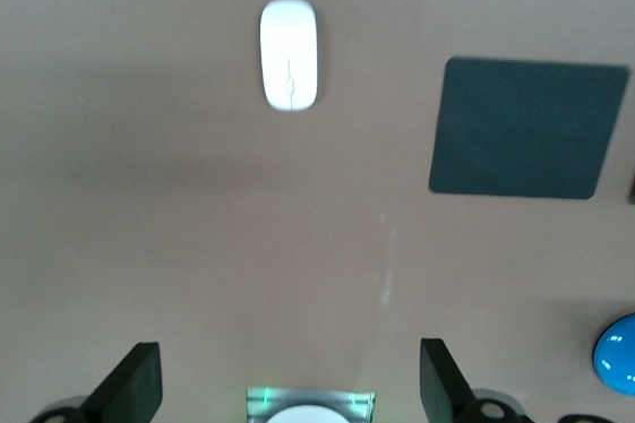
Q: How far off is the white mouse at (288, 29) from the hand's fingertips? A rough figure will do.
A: 0.36m.
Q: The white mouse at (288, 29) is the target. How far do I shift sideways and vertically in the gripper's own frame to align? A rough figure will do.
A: 0.02m to the left; 0.19m up.
